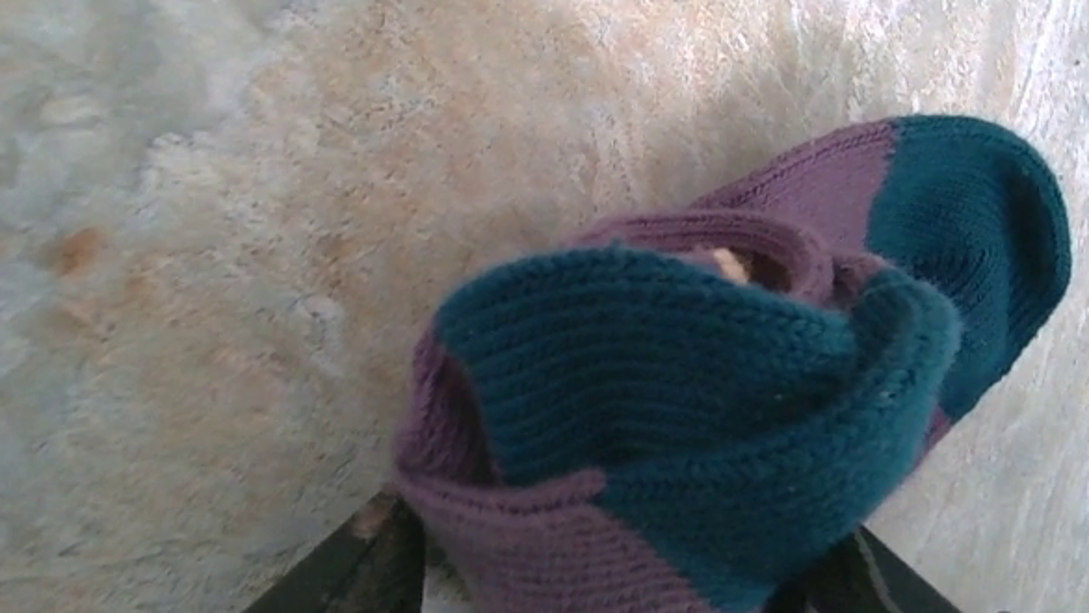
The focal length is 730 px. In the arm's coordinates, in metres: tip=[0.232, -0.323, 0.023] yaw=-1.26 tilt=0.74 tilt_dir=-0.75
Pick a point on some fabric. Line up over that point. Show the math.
Fabric: pixel (647, 431)
Going straight down, the gripper lands at: (595, 517)
Offset right in the image ≈ -0.007 m (measured in the arm's xy plane; from this camera angle, the point appears right of the landing spot)
Offset up in the image ≈ 0.019 m
Image right, in the arm's axes = (cos(yaw), sin(yaw)) = (cos(-1.26), sin(-1.26)) = (0.306, -0.952)
Image up, in the arm's axes = (-sin(yaw), cos(yaw)) = (0.952, 0.306)
Move = offset right × image right + offset up × image up = -0.007 × (0.306, -0.952) + 0.019 × (0.952, 0.306) = (0.016, 0.012) m
Target = tip + move = (0.232, -0.323) + (0.016, 0.012) = (0.248, -0.311) m
Distance to move = √(0.016² + 0.012²) = 0.02000 m
Lined up before the move (within 0.02 m)? 0.02000 ≥ 0.02, so no
